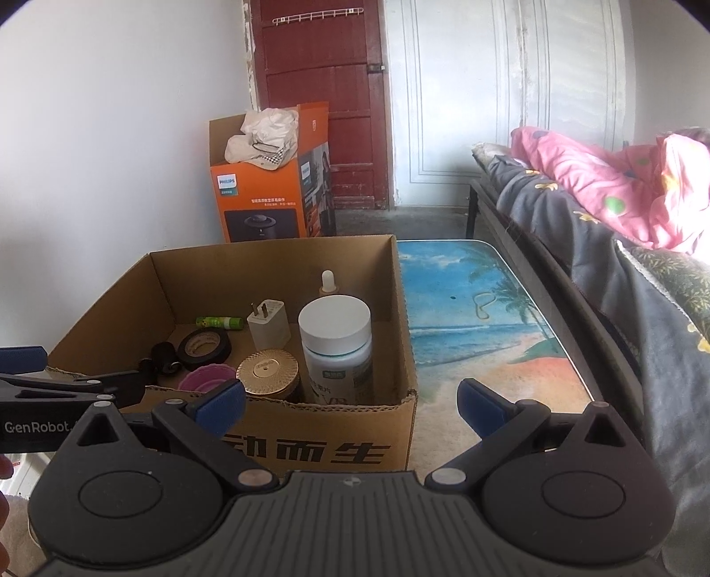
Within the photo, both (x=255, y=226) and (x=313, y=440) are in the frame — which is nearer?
(x=313, y=440)

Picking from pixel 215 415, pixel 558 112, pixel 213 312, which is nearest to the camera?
pixel 215 415

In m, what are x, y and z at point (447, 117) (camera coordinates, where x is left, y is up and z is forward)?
(-0.553, 1.082, 1.671)

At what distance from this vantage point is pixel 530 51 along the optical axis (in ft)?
4.330

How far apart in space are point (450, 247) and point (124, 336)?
511 mm

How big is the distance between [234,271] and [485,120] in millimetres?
1887

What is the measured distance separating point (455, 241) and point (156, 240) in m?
1.050

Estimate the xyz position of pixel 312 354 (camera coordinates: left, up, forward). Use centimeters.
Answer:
(2.8, -3.6, 22.7)

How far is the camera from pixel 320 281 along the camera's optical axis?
1.206 ft

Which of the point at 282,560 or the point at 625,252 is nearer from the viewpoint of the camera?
the point at 282,560

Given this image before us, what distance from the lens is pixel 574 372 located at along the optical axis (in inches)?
11.68

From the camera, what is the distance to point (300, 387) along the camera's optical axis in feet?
0.913

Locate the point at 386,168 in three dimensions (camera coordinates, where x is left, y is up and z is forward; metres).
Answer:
(-0.204, 0.815, 1.909)

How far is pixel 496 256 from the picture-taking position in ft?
1.699

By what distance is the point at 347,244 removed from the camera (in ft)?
1.122

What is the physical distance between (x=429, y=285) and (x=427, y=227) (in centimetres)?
142.3

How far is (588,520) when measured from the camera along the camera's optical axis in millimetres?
37

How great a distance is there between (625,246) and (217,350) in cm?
59.2

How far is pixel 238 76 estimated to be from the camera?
1485 millimetres

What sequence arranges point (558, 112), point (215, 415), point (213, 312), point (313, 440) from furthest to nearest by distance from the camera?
point (558, 112) → point (213, 312) → point (313, 440) → point (215, 415)

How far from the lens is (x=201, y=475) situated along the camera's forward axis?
0.053m

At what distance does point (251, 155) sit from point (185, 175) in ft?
0.986

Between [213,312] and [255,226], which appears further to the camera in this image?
[255,226]
